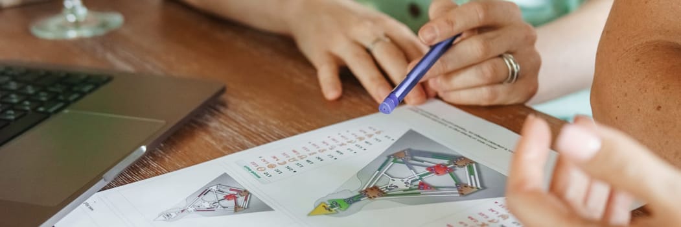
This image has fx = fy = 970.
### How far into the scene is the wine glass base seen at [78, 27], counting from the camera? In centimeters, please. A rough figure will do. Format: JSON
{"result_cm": 79}

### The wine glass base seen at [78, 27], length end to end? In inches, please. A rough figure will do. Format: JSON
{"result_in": 3}

